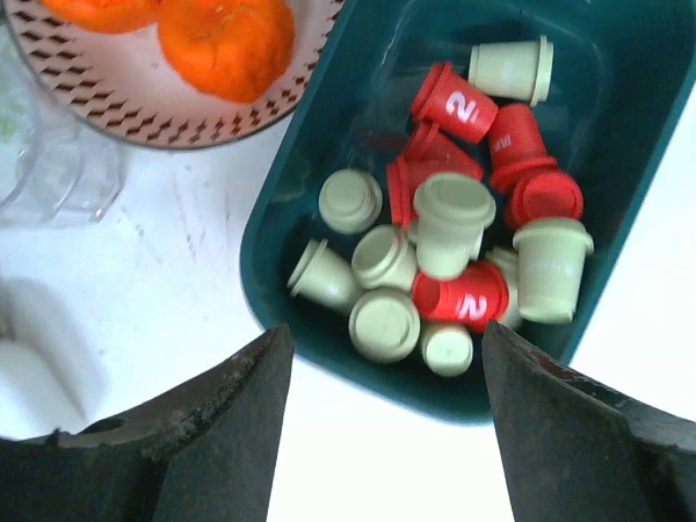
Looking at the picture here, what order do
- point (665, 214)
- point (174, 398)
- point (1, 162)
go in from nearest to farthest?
point (174, 398), point (1, 162), point (665, 214)

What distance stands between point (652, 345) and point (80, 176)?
0.336m

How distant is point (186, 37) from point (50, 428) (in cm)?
21.9

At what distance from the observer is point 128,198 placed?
0.284 m

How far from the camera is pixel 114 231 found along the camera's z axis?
0.284 metres

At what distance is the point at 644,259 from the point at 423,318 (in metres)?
0.144

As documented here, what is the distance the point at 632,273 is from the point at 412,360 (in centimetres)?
14.5

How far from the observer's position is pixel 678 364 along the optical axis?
0.263m

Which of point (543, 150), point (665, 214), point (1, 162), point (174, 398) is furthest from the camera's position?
point (665, 214)

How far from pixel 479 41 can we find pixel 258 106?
0.446 feet

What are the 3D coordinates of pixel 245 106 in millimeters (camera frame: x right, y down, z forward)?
(-59, -90, 266)

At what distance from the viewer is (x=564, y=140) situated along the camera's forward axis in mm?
267

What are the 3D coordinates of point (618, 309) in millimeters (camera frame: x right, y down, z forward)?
(162, 29, 266)

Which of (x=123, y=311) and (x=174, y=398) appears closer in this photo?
(x=174, y=398)

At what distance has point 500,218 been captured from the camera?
10.18 inches

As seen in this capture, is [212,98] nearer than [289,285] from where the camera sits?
No

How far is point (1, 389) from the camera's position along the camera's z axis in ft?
0.798

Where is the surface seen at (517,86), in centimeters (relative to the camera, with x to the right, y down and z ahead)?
(9.2, -9.5, 24.4)

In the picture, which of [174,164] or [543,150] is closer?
[543,150]

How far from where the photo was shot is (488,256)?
246mm

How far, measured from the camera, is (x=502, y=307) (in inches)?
9.01

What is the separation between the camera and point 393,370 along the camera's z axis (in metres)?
0.231

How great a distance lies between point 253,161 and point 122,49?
10.3cm
